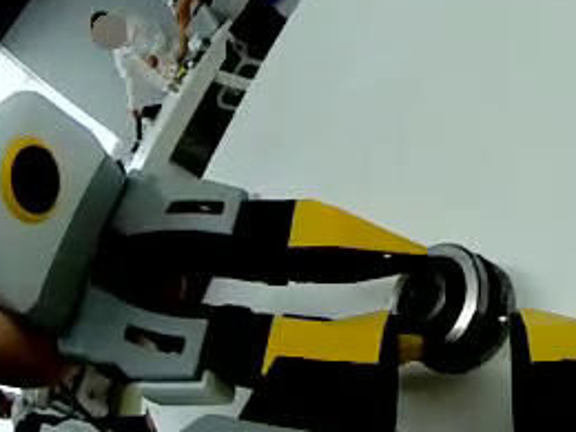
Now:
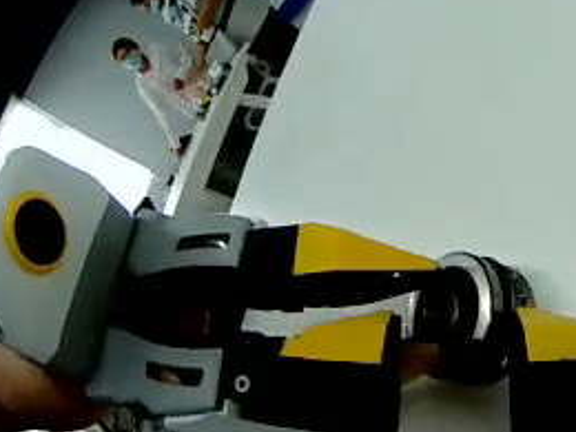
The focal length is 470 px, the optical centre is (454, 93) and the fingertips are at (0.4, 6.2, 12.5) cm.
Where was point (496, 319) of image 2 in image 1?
[481, 311]
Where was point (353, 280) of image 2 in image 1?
[343, 257]
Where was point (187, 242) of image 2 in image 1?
[178, 206]
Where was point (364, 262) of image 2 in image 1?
[358, 241]
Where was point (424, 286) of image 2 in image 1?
[411, 271]
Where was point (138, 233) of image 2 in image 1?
[128, 192]
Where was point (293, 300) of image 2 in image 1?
[279, 273]
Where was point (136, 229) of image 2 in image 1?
[126, 187]
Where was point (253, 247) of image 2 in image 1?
[247, 217]
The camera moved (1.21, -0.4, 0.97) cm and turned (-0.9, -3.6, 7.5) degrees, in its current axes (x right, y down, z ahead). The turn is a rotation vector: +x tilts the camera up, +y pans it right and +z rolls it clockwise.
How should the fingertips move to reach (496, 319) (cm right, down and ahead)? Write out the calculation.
Same point in image 1: (481, 311)
Lens distortion: large, but it mostly cancels out here
With the camera's turn undone = (481, 311) rotated by (0.9, 3.6, -7.5) degrees = (538, 296)
Parallax in x = 538 - 496 = 42 px
Pixels from centre = 538 - 454 = 84 px
Depth = (focal length × move right - pixels from centre × move ahead) / parallax = (470 × 1.21 - 84 × 0.97) / 42 = (568.7 - 81.48) / 42 = 487.22 / 42 = 11.6 cm
Right of the camera ≈ 1.1 cm
Down from the camera ≈ 6.1 cm
From the fingertips = (right, down, depth) - fingertips = (1.1, 6.1, 11.6) - (0.4, 6.2, 12.5) = (0.7, -0.1, -0.9) cm
Is that point where the fingertips would close? yes
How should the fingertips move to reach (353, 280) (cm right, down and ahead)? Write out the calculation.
Same point in image 1: (343, 257)
Lens distortion: large, but it mostly cancels out here
With the camera's turn undone = (343, 257) rotated by (0.9, 3.6, -7.5) degrees = (396, 258)
Parallax in x = 396 - 353 = 43 px
Pixels from centre = 396 - 454 = -58 px
Depth = (focal length × move right - pixels from centre × move ahead) / parallax = (470 × 1.21 - (-58) × 0.97) / 43 = (568.7 - (-56.26)) / 43 = 624.96 / 43 = 14.5 cm
Right of the camera ≈ -3.3 cm
Down from the camera ≈ 6.2 cm
From the fingertips = (right, down, depth) - fingertips = (-3.3, 6.2, 14.5) - (0.4, 6.2, 12.5) = (-3.7, 0.0, 2.0) cm
Is that point where the fingertips would close? no
